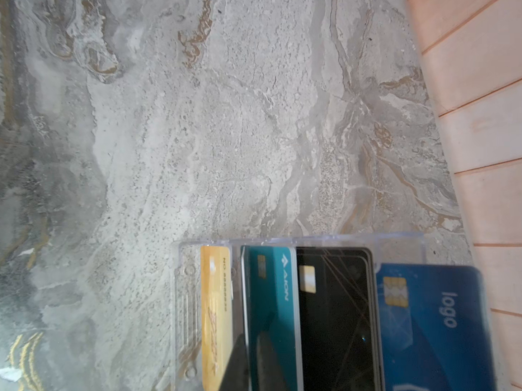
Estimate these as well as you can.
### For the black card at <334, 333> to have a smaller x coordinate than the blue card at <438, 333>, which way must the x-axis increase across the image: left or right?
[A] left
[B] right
B

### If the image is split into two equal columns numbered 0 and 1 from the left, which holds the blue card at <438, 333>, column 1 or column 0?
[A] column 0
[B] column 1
B

